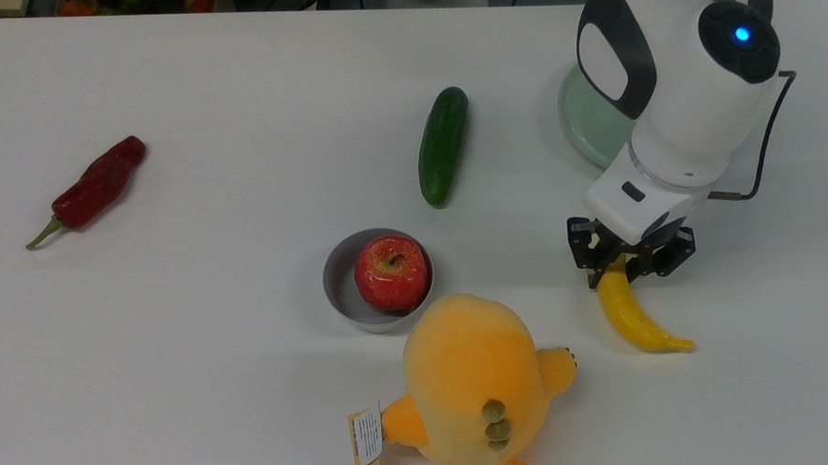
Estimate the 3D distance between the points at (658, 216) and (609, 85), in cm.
11.8
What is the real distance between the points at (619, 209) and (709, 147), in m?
0.092
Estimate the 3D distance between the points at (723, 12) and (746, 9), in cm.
2.1
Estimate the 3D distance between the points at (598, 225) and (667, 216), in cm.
11.4
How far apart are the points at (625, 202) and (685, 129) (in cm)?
8.6
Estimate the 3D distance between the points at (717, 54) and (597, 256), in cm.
30.8
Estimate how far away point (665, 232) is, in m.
0.778
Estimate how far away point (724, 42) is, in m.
0.608
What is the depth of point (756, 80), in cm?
61.5
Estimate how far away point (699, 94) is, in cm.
62.4
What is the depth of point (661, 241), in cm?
79.3
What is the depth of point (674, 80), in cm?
63.6
